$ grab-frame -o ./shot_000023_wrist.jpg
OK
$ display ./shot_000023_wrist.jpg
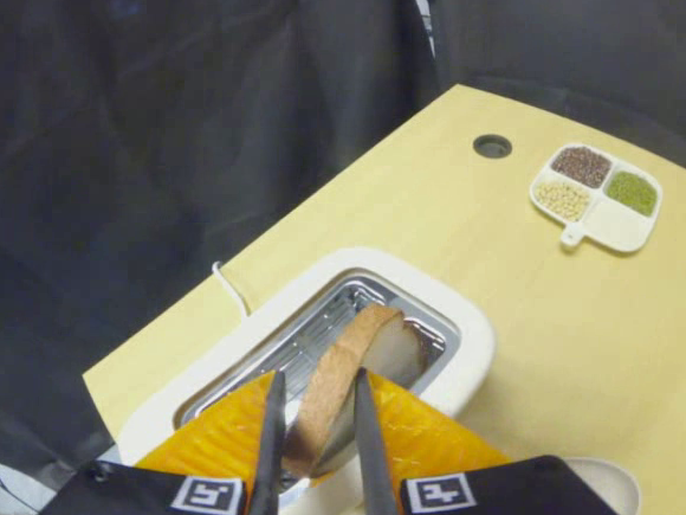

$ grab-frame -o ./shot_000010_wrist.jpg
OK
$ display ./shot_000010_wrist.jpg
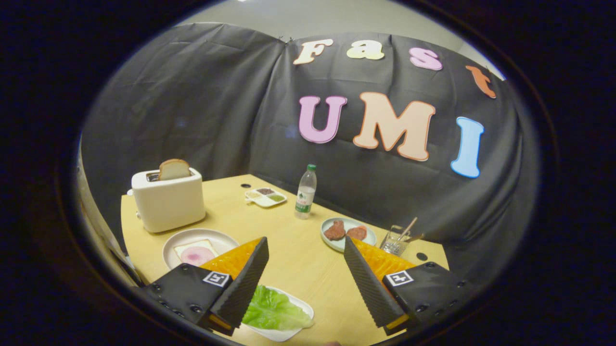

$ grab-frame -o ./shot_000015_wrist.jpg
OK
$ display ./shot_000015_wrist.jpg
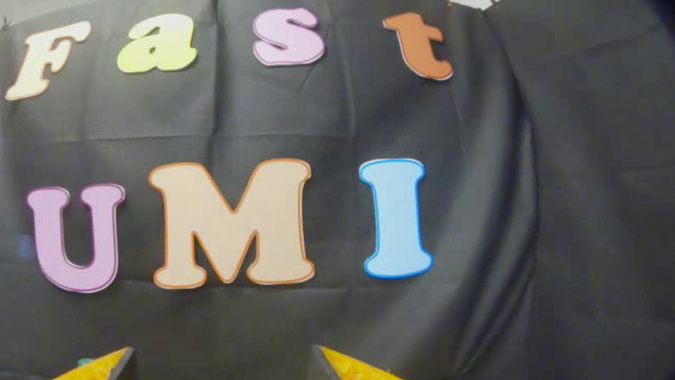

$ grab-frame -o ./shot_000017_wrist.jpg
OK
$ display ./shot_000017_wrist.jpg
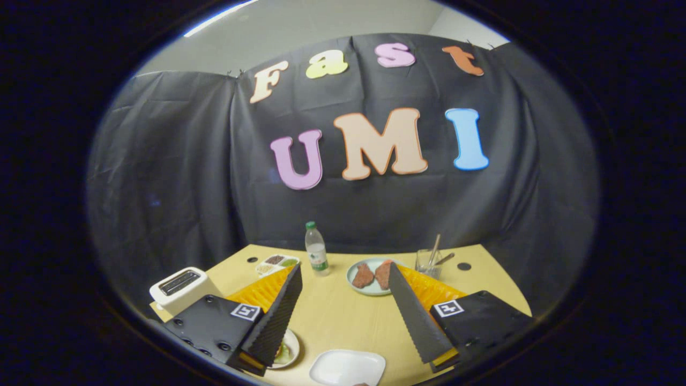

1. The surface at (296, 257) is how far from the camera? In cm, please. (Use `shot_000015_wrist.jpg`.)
72.9 centimeters
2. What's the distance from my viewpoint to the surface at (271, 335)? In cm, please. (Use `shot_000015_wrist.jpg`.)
68.6 centimeters
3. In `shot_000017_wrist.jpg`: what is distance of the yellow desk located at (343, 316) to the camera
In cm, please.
35.5 centimeters
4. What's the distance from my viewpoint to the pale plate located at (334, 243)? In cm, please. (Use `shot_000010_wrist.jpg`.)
45.5 centimeters
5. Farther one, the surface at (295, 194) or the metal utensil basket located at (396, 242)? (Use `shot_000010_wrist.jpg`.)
the surface at (295, 194)
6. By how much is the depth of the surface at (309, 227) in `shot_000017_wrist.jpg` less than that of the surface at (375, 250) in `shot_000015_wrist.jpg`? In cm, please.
25.5 centimeters
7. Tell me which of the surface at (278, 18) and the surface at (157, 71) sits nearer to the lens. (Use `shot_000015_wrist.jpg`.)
the surface at (157, 71)
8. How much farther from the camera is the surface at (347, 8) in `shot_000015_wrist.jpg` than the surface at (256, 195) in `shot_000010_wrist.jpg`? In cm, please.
28.5 centimeters
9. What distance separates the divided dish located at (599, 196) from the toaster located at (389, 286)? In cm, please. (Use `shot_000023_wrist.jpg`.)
33.7 centimeters
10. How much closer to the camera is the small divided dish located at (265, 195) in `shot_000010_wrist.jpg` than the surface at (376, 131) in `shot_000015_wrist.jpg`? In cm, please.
17.3 centimeters
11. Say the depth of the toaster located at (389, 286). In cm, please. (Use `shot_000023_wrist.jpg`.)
19.5 centimeters
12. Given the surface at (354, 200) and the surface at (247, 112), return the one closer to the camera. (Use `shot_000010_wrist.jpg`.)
the surface at (354, 200)
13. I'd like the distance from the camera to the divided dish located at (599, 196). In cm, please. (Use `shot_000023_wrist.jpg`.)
37.1 centimeters
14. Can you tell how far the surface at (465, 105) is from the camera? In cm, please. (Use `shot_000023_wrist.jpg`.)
55.6 centimeters
